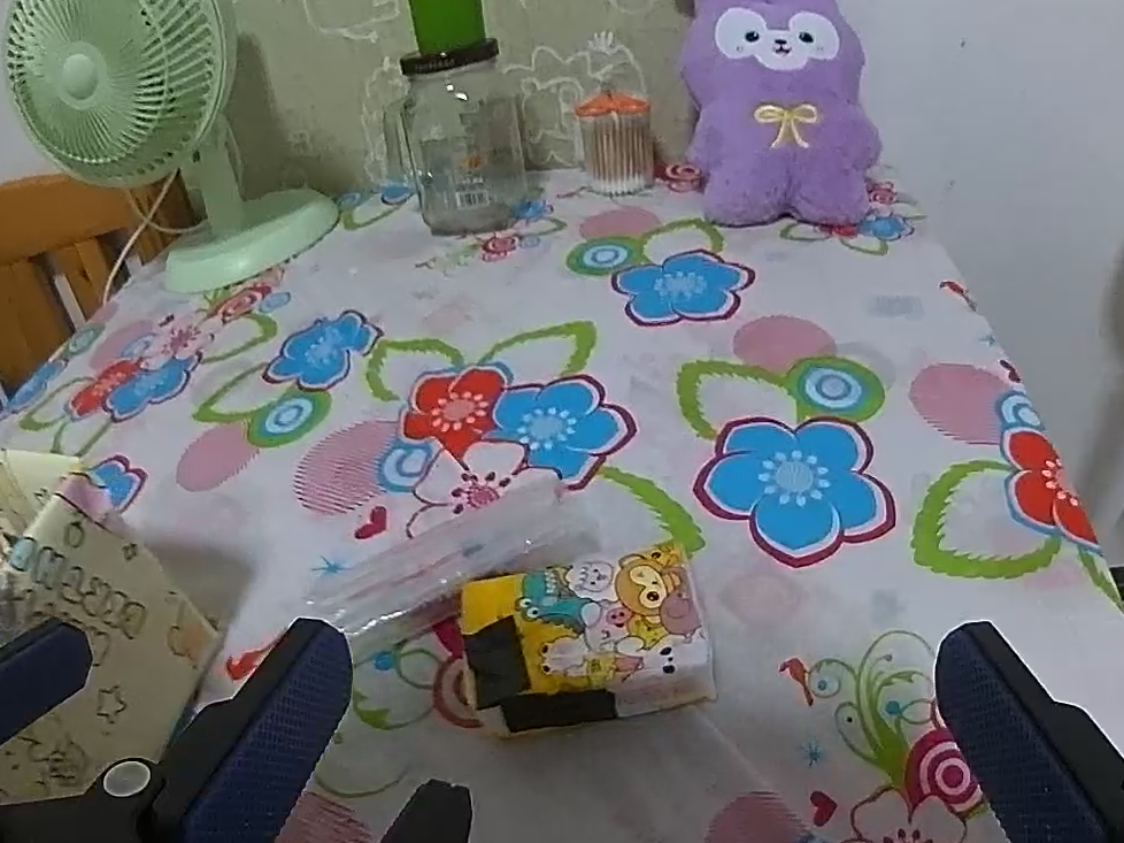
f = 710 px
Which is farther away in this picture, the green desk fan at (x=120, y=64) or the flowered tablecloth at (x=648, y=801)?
the green desk fan

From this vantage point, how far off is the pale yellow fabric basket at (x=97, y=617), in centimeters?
about 17.1 cm

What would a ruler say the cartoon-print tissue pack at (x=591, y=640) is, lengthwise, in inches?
about 2.8 in

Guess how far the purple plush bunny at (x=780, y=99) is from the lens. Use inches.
about 17.6 in

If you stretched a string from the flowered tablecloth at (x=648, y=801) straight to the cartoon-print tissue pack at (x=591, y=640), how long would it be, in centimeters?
about 5.3 cm

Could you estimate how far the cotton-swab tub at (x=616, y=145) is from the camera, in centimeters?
about 52.3 cm

